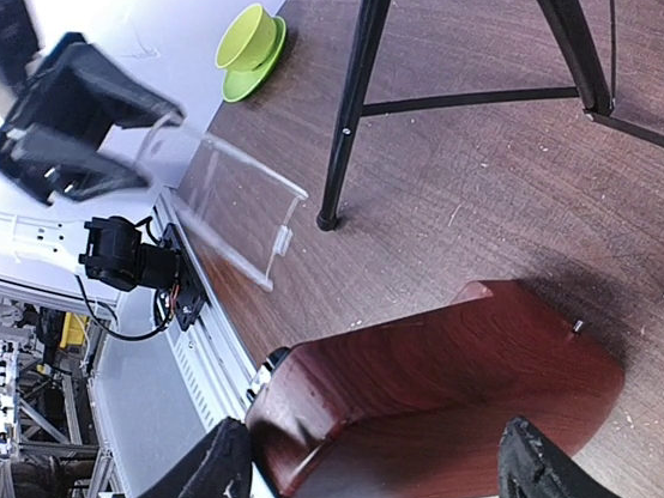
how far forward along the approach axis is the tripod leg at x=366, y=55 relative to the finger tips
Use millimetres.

133

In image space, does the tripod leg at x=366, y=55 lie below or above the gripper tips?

above

